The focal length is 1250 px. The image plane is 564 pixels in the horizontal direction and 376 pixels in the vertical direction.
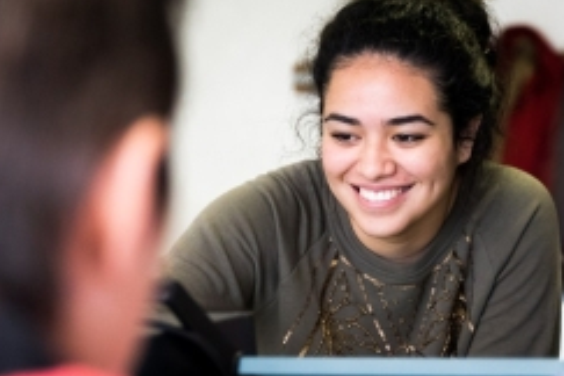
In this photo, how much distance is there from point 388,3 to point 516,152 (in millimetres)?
1753

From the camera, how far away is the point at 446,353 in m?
1.52

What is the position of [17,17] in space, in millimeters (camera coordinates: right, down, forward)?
(-99, -64, 473)

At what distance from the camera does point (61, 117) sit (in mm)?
486

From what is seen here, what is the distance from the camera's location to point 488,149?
5.66 feet

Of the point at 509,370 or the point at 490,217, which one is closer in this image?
the point at 509,370

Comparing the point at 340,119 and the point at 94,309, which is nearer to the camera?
the point at 94,309

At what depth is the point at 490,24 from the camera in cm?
170

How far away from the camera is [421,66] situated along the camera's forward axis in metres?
1.59

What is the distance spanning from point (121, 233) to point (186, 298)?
1.19 feet

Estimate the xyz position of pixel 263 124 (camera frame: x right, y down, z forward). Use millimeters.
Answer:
(-55, -191, 3747)

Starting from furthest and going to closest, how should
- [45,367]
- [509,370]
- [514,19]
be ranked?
[514,19]
[509,370]
[45,367]

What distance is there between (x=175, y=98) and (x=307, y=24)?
317cm

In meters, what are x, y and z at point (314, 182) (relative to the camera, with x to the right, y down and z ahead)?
(0.05, -0.01, 1.73)

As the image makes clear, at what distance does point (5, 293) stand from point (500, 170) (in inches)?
51.8

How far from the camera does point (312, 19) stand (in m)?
3.66

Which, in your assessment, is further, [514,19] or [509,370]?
[514,19]

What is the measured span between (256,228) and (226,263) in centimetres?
8

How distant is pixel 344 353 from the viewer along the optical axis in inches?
58.7

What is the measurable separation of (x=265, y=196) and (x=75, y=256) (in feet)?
3.75

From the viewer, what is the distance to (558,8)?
11.3ft

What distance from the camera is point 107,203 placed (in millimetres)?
507

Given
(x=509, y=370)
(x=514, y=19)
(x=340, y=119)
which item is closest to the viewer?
(x=509, y=370)
